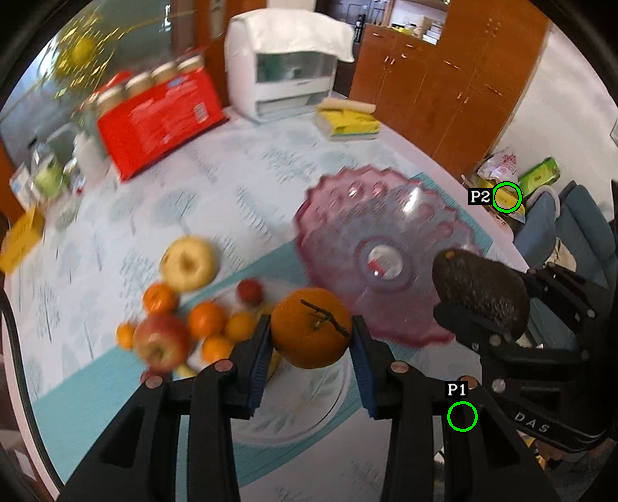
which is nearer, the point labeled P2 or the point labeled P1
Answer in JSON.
{"estimate": "point labeled P1"}
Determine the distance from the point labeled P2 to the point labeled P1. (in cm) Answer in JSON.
{"estimate_cm": 171.5}
